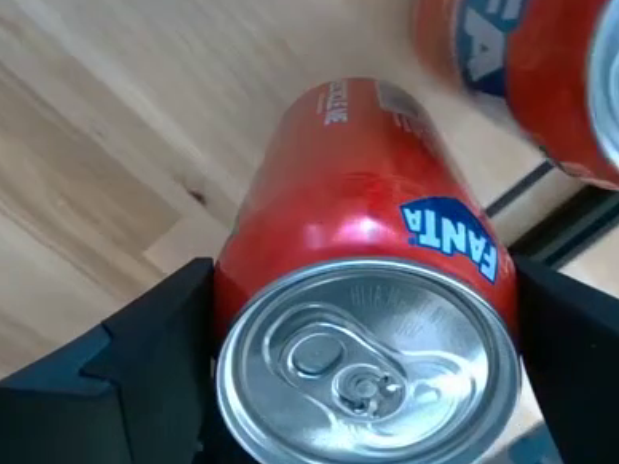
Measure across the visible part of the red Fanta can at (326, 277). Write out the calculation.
Physical size ~ 5.3 cm
Opposite edges: (214, 277), (514, 277)
Size in pixels = 514 - 214 = 300 px
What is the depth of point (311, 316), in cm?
8.2
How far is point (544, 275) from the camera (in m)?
0.10
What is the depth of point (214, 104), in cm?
23.5
